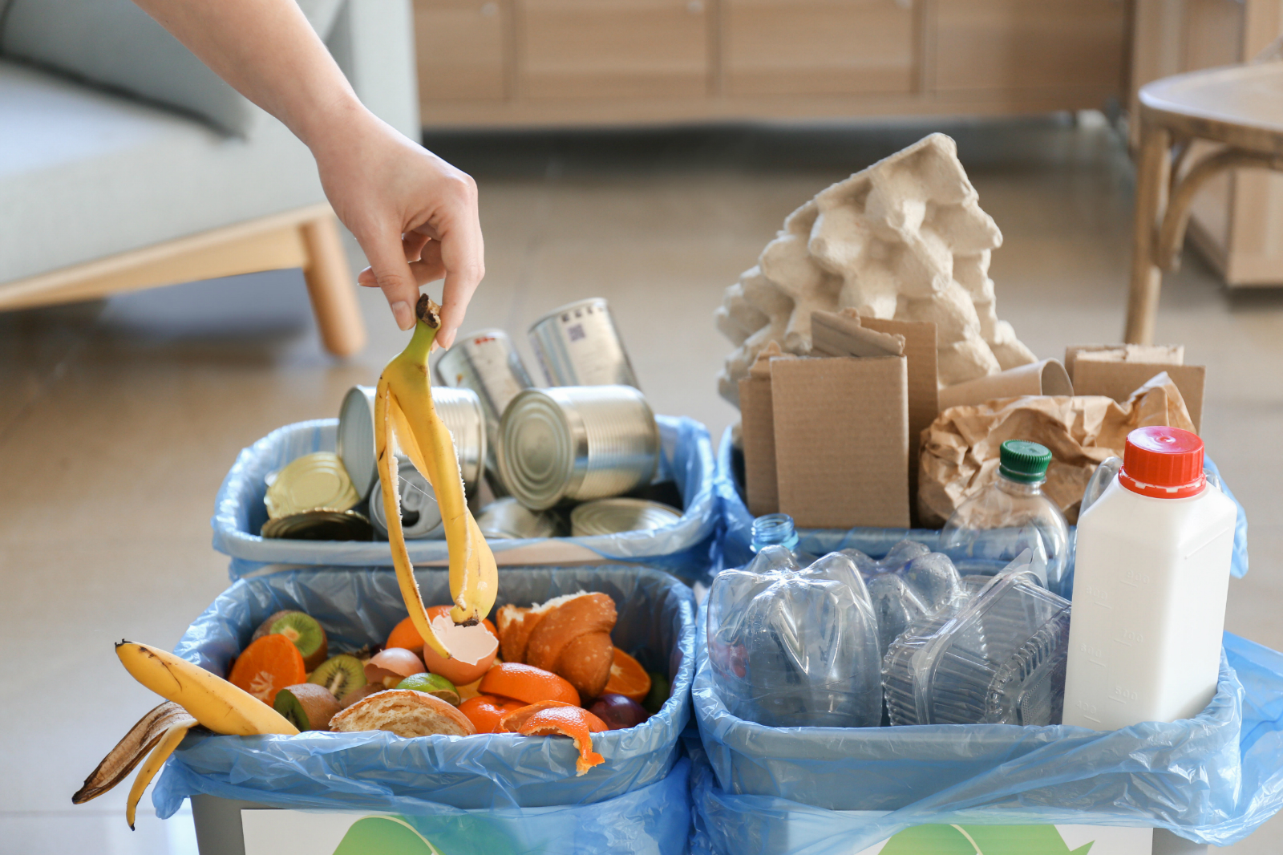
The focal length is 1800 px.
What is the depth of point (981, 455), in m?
1.085
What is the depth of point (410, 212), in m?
0.904
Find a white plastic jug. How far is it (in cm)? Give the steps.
Pixel: (1148, 588)
Opposite edges: (1128, 724), (1177, 429)
Size in pixels = sqrt((1177 - 1128)**2 + (724 - 429)**2) = 299 px
Actual size ~ 14.5 cm
Distance = focal length * actual size / size in pixels = 1800 * 14.5 / 299 = 87.3 cm
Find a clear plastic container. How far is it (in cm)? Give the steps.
Pixel: (985, 656)
Opposite edges: (887, 705), (1069, 613)
Size in pixels = sqrt((1069 - 887)**2 + (705 - 613)**2) = 204 px
Actual size ~ 10.7 cm
Distance = focal length * actual size / size in pixels = 1800 * 10.7 / 204 = 94.4 cm
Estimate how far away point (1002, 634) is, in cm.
94.9
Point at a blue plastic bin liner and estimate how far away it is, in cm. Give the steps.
Pixel: (434, 755)
Opposite edges: (184, 739), (692, 678)
Size in pixels = sqrt((692 - 184)**2 + (739 - 678)**2) = 512 px
Actual size ~ 26.8 cm
Distance = focal length * actual size / size in pixels = 1800 * 26.8 / 512 = 94.2 cm
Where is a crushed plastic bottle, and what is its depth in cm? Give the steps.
Pixel: (795, 642)
Opposite edges: (734, 570), (868, 726)
Size in pixels = sqrt((868 - 734)**2 + (726 - 570)**2) = 206 px
Actual size ~ 10.9 cm
Distance = focal length * actual size / size in pixels = 1800 * 10.9 / 206 = 95.2 cm
